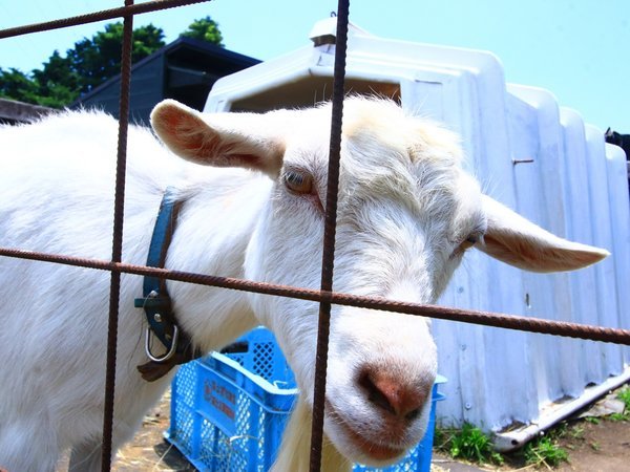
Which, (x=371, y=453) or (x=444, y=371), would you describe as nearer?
(x=371, y=453)

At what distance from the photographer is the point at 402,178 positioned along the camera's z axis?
59.8 inches

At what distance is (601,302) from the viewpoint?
5.74 meters

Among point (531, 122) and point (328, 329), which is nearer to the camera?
point (328, 329)

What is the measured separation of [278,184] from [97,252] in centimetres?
79

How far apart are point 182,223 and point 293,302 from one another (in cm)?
68

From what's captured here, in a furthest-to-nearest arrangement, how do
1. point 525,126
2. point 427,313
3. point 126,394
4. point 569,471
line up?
1. point 525,126
2. point 569,471
3. point 126,394
4. point 427,313

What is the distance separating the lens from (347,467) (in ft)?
5.30

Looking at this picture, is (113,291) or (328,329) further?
(113,291)

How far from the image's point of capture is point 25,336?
200 cm

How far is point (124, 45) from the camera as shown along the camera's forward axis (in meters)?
1.38

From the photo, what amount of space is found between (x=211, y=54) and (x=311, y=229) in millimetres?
8433

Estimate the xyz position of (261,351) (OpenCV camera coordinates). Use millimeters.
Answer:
(-357, 780, 3812)

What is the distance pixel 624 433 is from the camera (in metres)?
4.55

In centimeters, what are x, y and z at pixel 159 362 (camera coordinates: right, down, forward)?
(-51, 41, 185)

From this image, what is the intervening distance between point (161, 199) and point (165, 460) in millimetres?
2202

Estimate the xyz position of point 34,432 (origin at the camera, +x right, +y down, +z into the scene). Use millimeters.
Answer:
(-950, 666, 1918)

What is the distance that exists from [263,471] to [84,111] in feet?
6.34

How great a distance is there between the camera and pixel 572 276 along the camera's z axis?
5211 millimetres

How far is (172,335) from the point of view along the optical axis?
1.91m

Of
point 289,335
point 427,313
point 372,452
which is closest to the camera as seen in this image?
point 427,313

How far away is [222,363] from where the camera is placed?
3.36 meters

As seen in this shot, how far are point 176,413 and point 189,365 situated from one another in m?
0.40
